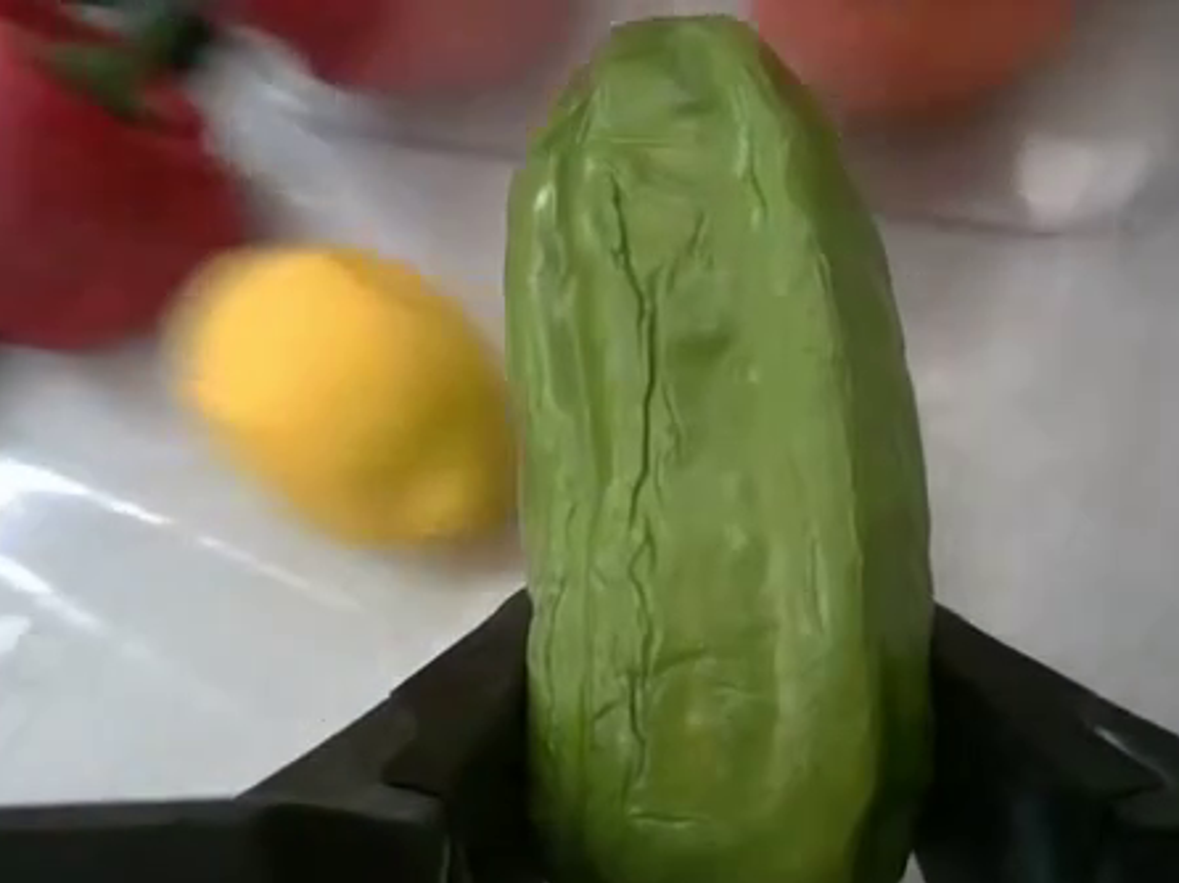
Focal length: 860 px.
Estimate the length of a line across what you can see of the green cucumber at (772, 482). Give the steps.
True span ≈ 4.0 cm
Opposite edges: (522, 495), (923, 475)
Span in the image = √((923 − 522)² + (495 − 475)²) = 401 px
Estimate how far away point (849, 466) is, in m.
0.08
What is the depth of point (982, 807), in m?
0.08
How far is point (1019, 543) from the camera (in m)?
0.14
